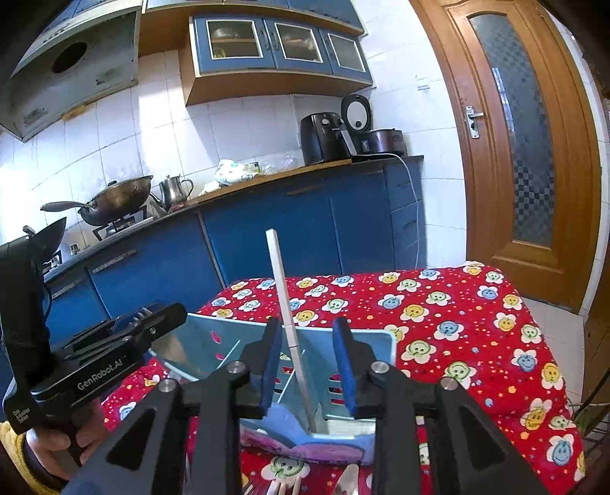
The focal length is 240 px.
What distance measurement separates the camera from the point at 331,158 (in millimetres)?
1041

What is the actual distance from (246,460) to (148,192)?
878 mm

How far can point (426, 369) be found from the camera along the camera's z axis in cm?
20.2

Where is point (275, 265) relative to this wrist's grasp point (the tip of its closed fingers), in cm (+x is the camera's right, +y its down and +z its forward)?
(-2.3, -3.6, 3.9)

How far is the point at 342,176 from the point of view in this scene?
0.870 metres

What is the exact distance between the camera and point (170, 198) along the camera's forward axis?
0.870 meters

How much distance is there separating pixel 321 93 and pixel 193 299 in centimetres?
142.8

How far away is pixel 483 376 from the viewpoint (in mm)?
164

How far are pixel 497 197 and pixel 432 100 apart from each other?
2.092ft

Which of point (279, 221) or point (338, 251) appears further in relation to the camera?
point (338, 251)

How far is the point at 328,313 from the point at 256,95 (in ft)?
4.163

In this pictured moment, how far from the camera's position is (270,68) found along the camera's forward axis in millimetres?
773

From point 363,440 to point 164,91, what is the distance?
1.396m

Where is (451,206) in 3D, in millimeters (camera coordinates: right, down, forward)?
(859, -339, 1157)

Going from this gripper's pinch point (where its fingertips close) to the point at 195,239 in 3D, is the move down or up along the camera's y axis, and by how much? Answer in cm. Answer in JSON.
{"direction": "up", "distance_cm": 10.7}

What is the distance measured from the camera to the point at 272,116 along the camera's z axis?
3.726 ft

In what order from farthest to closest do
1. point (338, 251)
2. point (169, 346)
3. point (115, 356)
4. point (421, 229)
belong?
point (421, 229) → point (338, 251) → point (169, 346) → point (115, 356)

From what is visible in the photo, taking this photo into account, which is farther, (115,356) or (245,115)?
(245,115)

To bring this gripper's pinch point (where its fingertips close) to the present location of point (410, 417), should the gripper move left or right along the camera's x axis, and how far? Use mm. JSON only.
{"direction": "right", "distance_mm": 29}

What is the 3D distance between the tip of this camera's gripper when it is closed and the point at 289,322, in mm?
30

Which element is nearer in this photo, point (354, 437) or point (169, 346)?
point (354, 437)

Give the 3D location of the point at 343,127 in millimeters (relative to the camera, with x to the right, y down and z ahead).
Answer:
(187, -678, 1005)

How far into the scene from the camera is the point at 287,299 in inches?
6.39

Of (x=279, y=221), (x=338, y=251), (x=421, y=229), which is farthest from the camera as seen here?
(x=421, y=229)

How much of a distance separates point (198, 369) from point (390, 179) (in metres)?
1.135

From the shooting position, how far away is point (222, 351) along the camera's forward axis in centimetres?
20.8

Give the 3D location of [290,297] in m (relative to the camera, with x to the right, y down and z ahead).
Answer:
(-0.027, 0.059, 0.415)
